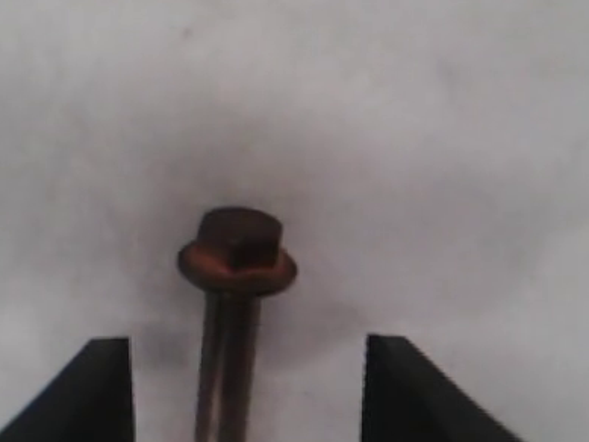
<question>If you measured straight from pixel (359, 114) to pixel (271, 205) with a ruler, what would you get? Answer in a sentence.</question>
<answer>It comes to 2.6 cm.</answer>
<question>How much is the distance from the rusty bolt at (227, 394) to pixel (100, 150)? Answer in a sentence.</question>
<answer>It's about 5.3 cm.</answer>
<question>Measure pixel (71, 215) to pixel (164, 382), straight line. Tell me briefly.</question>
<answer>About 4.3 cm.</answer>
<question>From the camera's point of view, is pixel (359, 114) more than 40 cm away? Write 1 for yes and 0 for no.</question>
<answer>0</answer>
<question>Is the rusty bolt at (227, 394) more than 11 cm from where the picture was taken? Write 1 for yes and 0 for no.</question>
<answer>1</answer>
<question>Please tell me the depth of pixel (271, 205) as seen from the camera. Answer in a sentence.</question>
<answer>It's about 15.5 cm away.</answer>
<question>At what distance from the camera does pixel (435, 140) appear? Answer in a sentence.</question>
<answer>Its depth is about 16.1 cm.</answer>
